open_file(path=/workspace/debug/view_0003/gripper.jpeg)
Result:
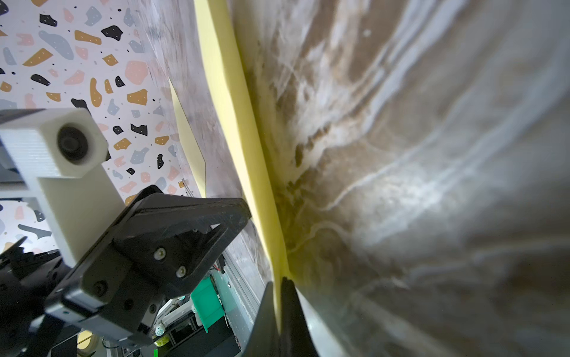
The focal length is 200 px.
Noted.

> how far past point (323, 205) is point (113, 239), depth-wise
4.9 centimeters
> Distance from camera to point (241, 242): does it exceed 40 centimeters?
no
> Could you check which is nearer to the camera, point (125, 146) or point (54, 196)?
point (54, 196)
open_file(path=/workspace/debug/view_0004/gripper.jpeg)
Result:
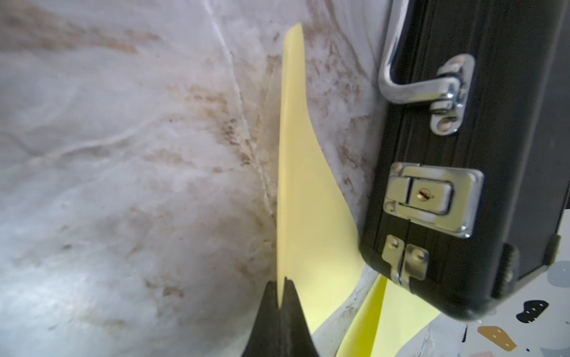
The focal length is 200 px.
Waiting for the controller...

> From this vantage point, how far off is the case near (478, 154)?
8.8 centimeters
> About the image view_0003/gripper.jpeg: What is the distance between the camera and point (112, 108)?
55.1 centimeters
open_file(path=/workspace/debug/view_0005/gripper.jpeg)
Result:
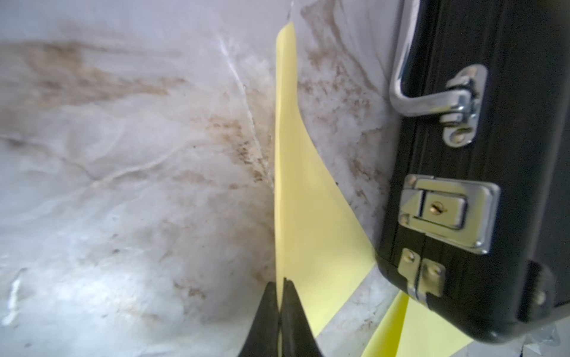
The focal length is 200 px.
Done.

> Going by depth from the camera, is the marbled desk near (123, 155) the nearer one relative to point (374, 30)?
yes
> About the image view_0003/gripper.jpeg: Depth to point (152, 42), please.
33.4 centimeters
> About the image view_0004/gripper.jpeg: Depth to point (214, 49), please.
7.6 centimeters
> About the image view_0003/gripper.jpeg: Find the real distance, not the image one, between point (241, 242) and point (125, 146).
57.9 centimeters
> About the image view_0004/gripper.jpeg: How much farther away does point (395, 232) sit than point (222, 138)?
3.1 centimeters
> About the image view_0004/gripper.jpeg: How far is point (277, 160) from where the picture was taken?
9.7 centimeters
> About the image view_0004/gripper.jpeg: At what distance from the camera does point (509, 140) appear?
8.3 centimeters
